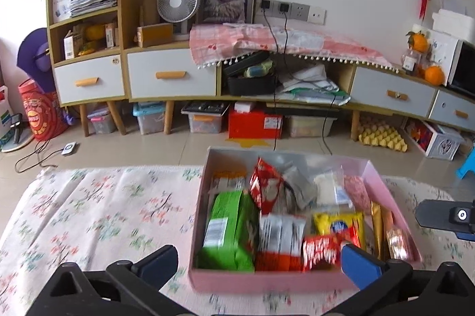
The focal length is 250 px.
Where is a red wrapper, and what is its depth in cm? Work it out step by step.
Location: (265, 181)
Edge pixels: (255, 204), (273, 167)
Apparent size = sqrt((273 - 255)^2 + (204 - 167)^2) = 41 px
Real size: about 4.3 cm
Distance = focal length * real size / apparent size = 250 * 4.3 / 41 = 26.2 cm
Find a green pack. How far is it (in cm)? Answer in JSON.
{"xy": [230, 245], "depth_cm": 22.6}
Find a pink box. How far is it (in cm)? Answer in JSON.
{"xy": [220, 158], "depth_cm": 35.6}
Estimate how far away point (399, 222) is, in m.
0.288
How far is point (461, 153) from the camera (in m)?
1.184
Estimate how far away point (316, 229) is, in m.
0.282
